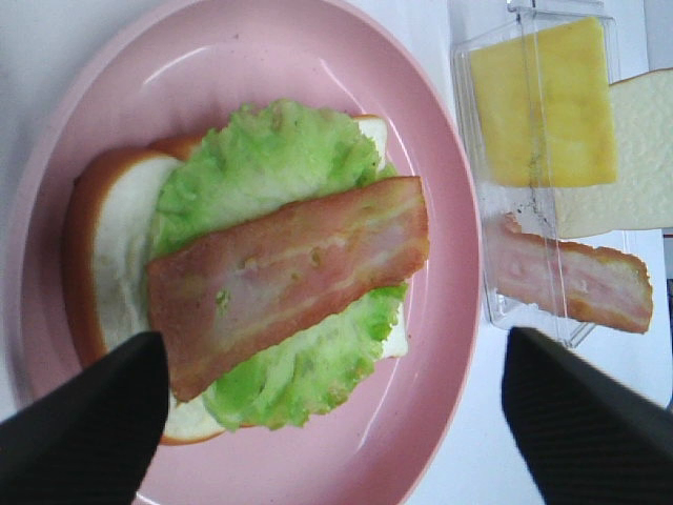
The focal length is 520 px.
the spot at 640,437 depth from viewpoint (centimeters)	7
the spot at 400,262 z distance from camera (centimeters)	22
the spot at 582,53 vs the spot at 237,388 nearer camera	spot at 237,388
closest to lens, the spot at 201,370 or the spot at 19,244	spot at 19,244
